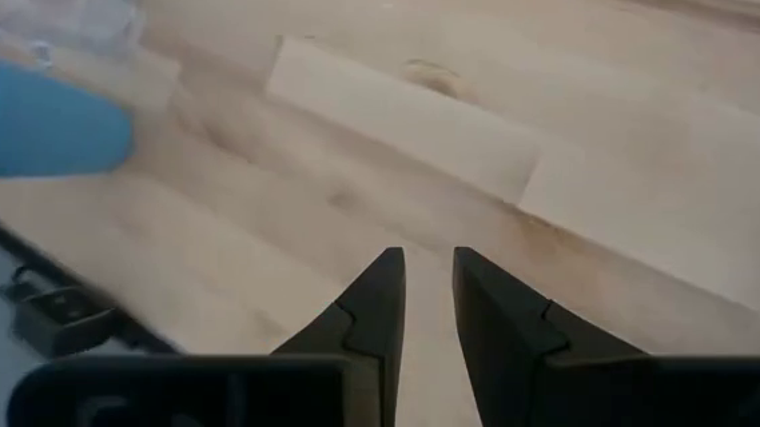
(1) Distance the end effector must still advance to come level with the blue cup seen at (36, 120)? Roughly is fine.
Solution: 0.17 metres
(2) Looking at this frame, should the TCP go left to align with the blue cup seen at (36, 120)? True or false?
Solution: true
